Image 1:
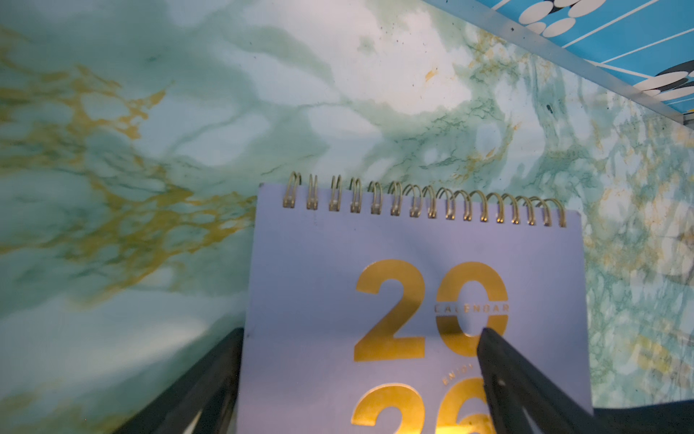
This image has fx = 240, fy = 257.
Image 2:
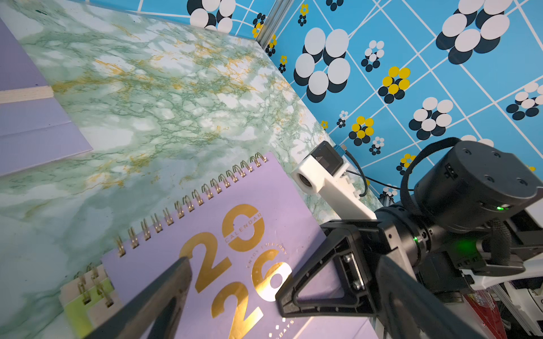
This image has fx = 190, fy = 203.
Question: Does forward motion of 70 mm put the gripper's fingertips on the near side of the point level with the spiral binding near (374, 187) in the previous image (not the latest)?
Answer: No.

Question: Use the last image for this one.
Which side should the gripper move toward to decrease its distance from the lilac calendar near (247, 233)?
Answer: Left.

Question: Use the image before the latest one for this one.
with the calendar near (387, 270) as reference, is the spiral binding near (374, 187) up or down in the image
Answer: Up.

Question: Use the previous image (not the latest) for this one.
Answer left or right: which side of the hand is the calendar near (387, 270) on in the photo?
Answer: Right.

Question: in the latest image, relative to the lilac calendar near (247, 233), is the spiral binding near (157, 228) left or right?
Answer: Left.

